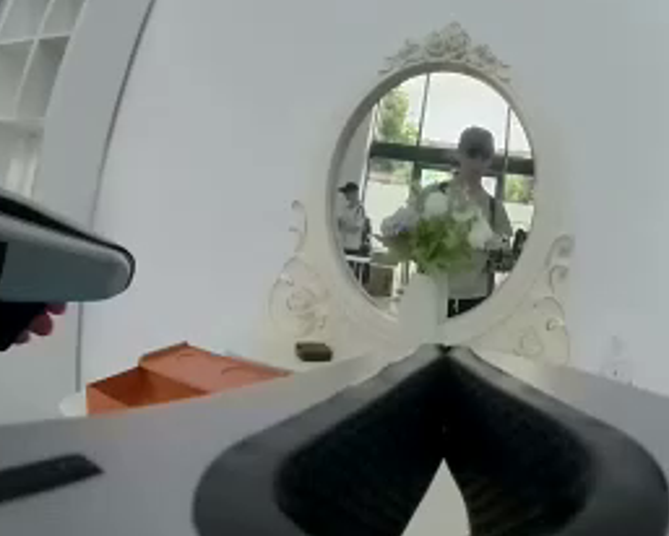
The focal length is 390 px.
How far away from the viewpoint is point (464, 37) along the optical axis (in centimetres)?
71.9

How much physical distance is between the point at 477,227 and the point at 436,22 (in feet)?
1.685

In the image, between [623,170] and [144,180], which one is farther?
[144,180]

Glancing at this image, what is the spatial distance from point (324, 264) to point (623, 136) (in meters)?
0.715

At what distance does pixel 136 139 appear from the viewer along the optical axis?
131.7cm

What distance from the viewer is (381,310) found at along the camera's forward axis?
2.889 feet

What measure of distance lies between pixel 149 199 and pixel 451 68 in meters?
1.022

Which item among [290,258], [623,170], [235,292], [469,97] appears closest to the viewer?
[623,170]

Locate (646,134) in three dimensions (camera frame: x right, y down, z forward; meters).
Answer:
(0.648, -0.254, 0.617)

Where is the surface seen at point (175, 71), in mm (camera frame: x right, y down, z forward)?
(-568, -623, 1235)

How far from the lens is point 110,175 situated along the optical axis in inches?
54.34

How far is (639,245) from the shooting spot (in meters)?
0.648

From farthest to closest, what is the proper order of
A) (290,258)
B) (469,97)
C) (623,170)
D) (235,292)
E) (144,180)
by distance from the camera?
(144,180) → (235,292) → (290,258) → (469,97) → (623,170)

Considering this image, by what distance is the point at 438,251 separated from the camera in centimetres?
70.4

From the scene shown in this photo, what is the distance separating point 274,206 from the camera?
3.243 ft

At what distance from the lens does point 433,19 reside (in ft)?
2.539

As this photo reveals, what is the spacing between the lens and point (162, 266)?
1.254 m

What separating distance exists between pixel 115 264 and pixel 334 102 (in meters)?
0.783

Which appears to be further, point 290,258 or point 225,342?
point 225,342

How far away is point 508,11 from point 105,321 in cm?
157.9

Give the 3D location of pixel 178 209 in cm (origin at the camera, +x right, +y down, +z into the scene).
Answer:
(-47.8, -16.1, 121.8)

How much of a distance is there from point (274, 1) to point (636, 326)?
1285 mm

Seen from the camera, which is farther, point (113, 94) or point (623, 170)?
point (113, 94)
